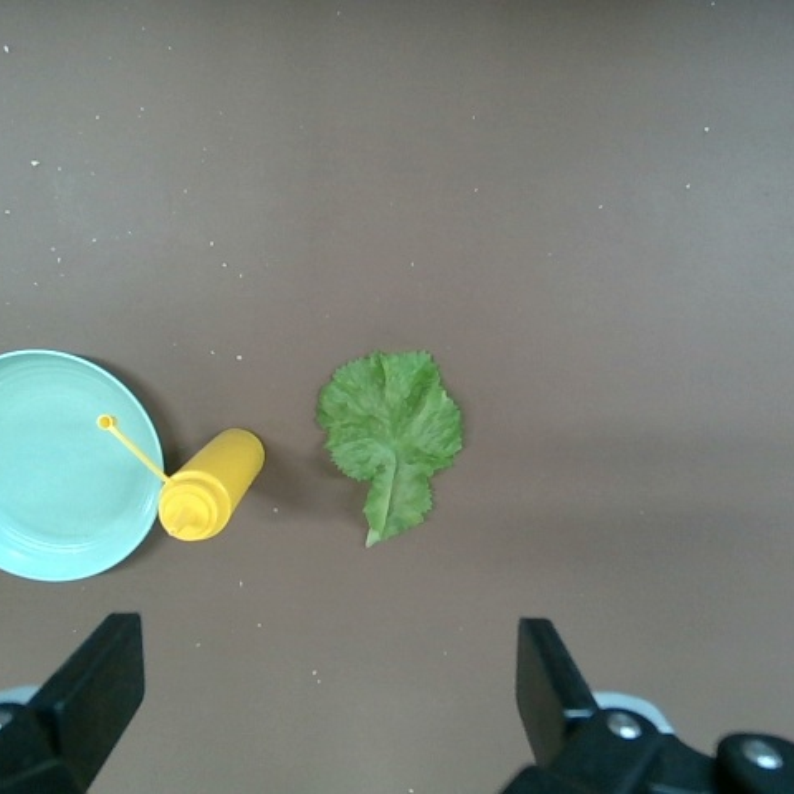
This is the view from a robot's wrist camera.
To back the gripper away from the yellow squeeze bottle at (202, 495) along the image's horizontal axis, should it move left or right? Right
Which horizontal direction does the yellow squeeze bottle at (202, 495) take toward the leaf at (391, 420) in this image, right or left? Right
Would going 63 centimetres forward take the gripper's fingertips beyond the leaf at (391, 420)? Yep
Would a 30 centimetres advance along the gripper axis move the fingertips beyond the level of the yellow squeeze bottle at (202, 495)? Yep
